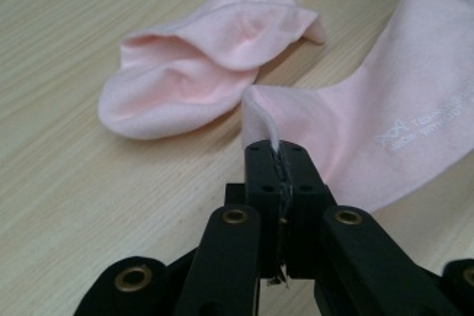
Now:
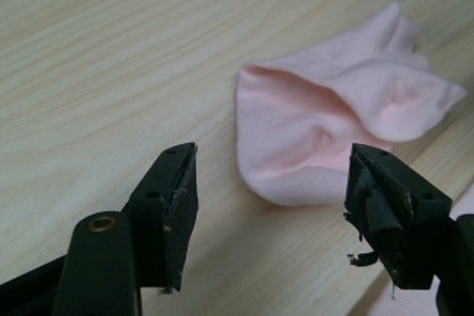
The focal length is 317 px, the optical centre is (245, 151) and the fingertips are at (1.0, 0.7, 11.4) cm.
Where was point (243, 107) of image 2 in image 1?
[119, 72]
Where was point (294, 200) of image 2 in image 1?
[150, 133]
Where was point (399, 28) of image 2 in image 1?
out of view
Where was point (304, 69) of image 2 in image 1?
[163, 28]
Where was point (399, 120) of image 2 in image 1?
[250, 50]
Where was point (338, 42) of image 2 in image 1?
[205, 4]
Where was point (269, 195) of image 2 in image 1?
[122, 131]
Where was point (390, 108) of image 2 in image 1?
[244, 43]
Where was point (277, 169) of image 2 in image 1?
[132, 111]
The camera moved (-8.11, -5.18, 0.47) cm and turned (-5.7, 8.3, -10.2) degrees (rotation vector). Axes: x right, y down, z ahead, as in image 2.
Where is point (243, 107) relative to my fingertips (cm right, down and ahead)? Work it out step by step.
Match in image 1: (119, 72)
Lens distortion: small
With the camera's turn undone = (119, 72) rotated by (5.7, -8.3, 10.2) degrees = (78, 3)
Shift in x = 78 - 243 = -165 px
Pixels from centre = 78 - 245 = -167 px
Depth = (focal length * move right - pixels from centre * move ahead) / shift = (317 * (-8.11) - (-167) * 0.47) / (-165) = (-2570.87 - (-78.49)) / (-165) = -2492.38 / (-165) = 15.1 cm
Right of the camera = (x - centre x) * depth / focal length = (243 - 245) * 15.1 / 317 = -0.1 cm
Down from the camera = (y - centre y) * depth / focal length = (107 - 151) * 15.1 / 317 = -2.1 cm
Offset = (right, down, depth) - fingertips = (-0.1, -2.1, 15.1) - (1.0, 0.7, 11.4) = (-1.1, -2.8, 3.7) cm
Between the fingers? no
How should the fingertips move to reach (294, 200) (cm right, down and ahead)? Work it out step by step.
Match in image 1: (150, 133)
Lens distortion: small
With the camera's turn undone = (150, 133) rotated by (5.7, -8.3, 10.2) degrees = (104, 77)
Shift in x = 104 - 294 = -190 px
Pixels from centre = 104 - 245 = -141 px
Depth = (focal length * move right - pixels from centre * move ahead) / shift = (317 * (-8.11) - (-141) * 0.47) / (-190) = (-2570.87 - (-66.27)) / (-190) = -2504.6 / (-190) = 13.2 cm
Right of the camera = (x - centre x) * depth / focal length = (294 - 245) * 13.2 / 317 = 2.0 cm
Down from the camera = (y - centre y) * depth / focal length = (200 - 151) * 13.2 / 317 = 2.0 cm
Offset = (right, down, depth) - fingertips = (2.0, 2.0, 13.2) - (1.0, 0.7, 11.4) = (1.0, 1.3, 1.8) cm
Between the fingers? maybe
